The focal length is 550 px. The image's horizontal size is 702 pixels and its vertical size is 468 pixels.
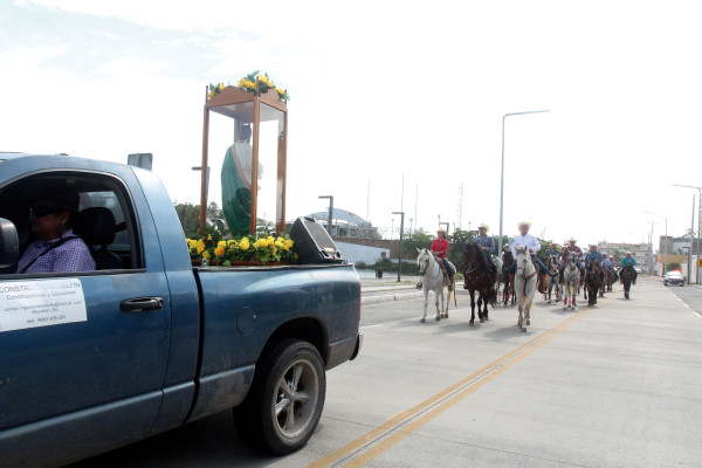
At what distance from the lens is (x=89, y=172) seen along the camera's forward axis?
3217 millimetres

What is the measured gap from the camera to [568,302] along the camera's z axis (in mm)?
22812

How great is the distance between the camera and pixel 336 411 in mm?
5656

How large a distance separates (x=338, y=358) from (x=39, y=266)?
2.67 metres

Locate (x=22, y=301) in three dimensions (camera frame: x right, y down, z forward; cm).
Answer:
(-154, 32, 259)

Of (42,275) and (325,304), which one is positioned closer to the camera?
(42,275)

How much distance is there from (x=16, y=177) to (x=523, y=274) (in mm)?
11893

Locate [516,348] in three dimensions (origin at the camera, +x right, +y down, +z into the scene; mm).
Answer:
(3052, 2103, 10133)

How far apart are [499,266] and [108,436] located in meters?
18.7

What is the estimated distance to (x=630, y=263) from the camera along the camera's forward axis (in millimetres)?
28156

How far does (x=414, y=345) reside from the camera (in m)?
9.89

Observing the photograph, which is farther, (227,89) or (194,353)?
(227,89)

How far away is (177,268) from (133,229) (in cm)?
35

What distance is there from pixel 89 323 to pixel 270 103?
183 inches

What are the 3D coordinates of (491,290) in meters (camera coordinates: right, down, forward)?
(3.68, 1.48, 14.34)

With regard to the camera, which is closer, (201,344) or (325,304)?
(201,344)

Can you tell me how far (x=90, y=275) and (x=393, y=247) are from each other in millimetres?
72940

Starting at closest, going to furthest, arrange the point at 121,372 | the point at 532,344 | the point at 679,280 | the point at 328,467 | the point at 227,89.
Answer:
1. the point at 121,372
2. the point at 328,467
3. the point at 227,89
4. the point at 532,344
5. the point at 679,280

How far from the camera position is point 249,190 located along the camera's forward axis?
702 centimetres

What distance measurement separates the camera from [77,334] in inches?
110

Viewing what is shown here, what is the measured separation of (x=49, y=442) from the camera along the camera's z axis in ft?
8.87

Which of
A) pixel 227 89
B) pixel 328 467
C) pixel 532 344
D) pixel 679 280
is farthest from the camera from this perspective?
pixel 679 280

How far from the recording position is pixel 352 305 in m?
5.13
